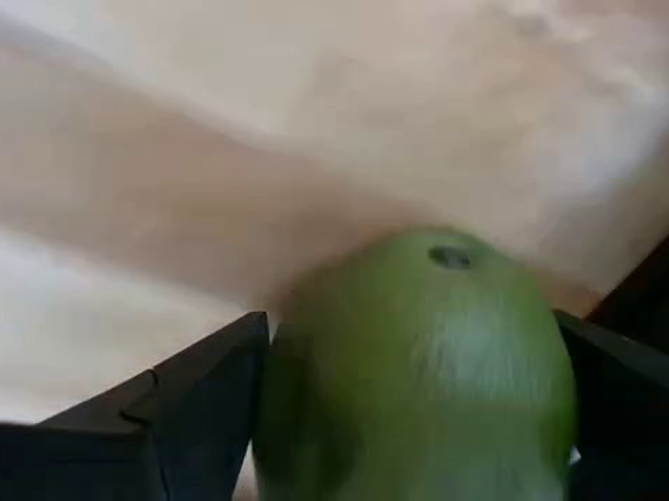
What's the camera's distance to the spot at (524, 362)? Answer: 73 millimeters
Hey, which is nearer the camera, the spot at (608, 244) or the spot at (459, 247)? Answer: the spot at (459, 247)
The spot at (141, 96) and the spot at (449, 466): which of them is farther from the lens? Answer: the spot at (141, 96)
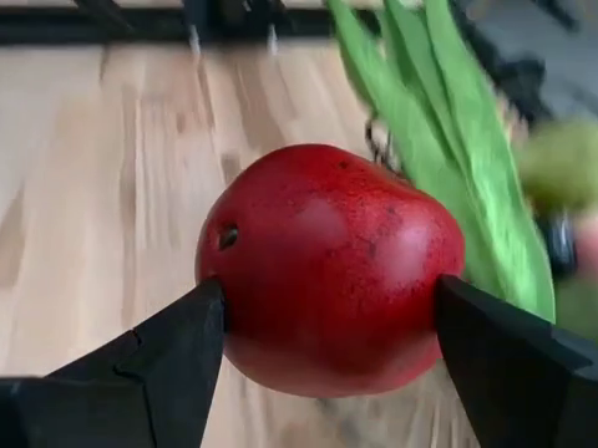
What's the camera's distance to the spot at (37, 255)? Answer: 336 millimeters
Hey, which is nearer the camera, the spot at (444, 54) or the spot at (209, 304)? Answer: the spot at (209, 304)
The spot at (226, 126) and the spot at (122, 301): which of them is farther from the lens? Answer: the spot at (226, 126)
